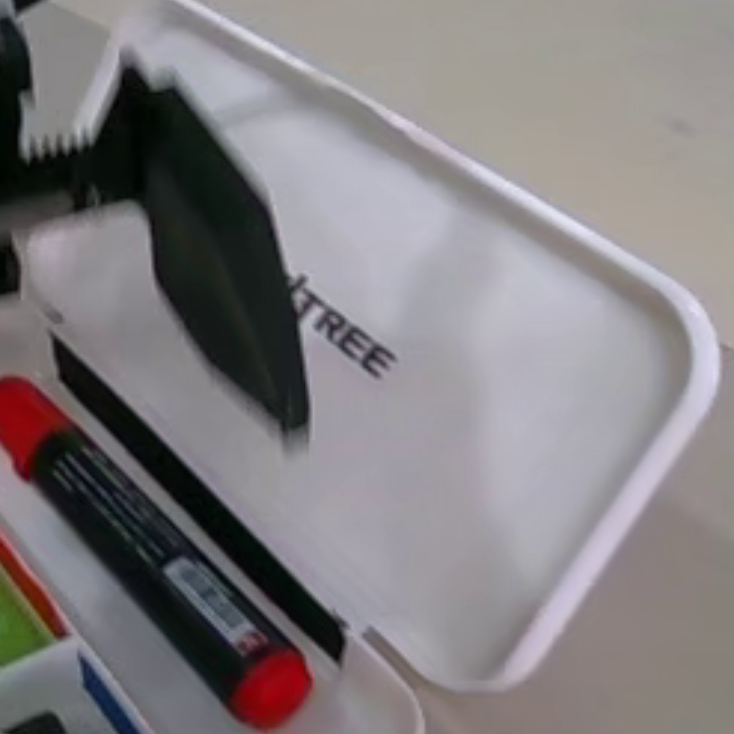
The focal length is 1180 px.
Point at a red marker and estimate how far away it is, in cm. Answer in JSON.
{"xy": [200, 610], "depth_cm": 24.4}
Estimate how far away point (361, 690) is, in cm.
24.5
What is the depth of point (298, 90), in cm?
27.1
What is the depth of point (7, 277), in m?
0.203
